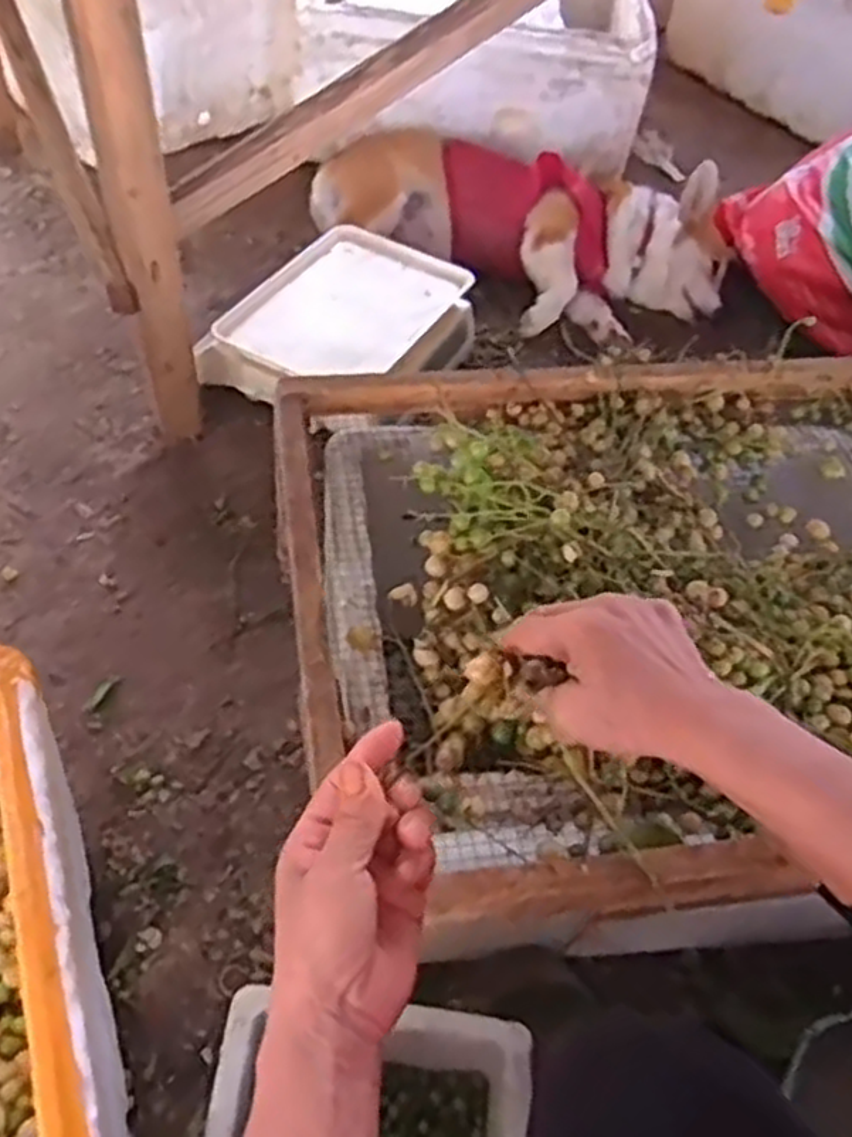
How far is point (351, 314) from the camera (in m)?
1.26
